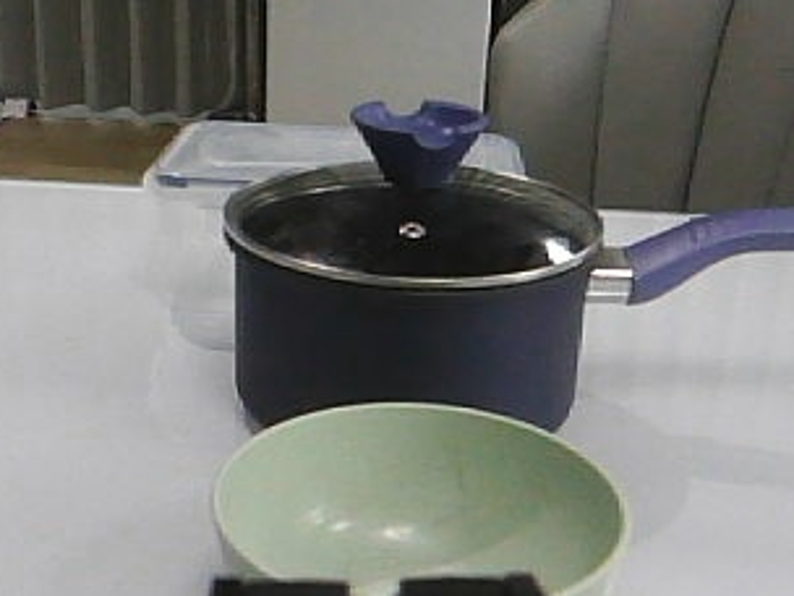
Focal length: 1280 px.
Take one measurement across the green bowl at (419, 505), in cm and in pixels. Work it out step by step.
Actual span ~ 13.3 cm
Edge pixels: (215, 516), (628, 516)
Span in the image = 628 - 215 = 413 px
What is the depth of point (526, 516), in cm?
46.4
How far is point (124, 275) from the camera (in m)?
0.765
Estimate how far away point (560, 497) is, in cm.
45.2
